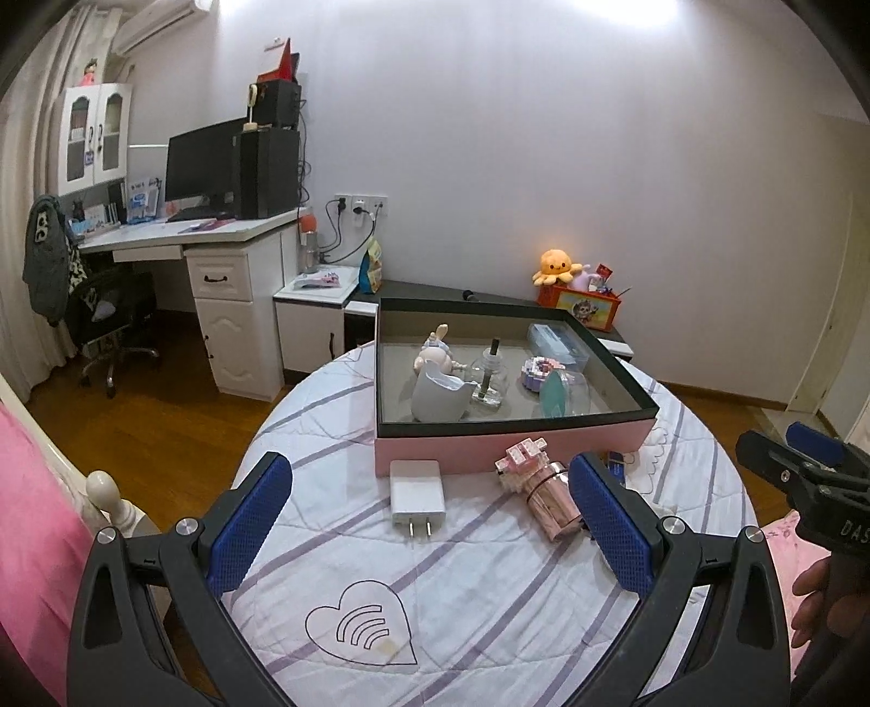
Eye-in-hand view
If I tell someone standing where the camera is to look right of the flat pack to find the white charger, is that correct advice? no
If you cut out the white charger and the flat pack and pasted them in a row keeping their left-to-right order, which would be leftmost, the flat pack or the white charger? the white charger
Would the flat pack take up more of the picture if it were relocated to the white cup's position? yes
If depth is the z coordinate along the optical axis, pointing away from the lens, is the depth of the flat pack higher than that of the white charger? yes
